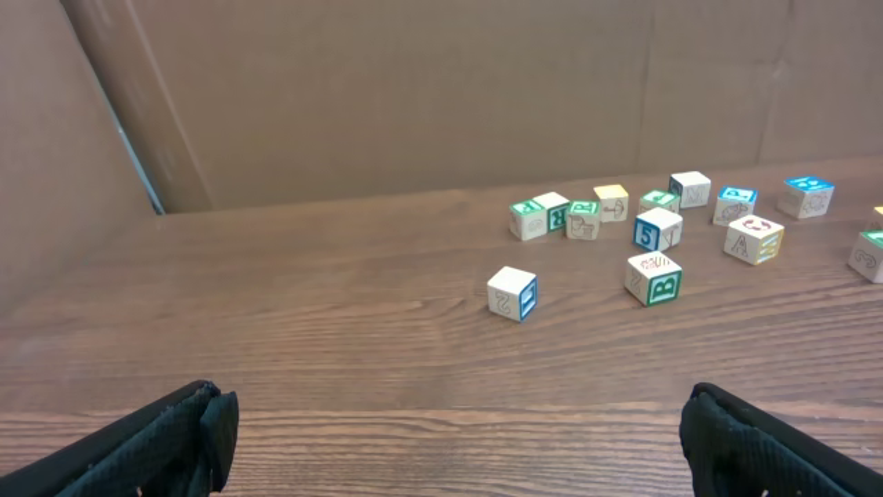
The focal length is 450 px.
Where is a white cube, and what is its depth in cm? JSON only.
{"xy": [805, 200], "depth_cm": 43.8}
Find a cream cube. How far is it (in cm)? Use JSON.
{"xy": [755, 235], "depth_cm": 38.2}
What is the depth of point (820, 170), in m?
0.533
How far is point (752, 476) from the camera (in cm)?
6.7
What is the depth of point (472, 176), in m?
0.639
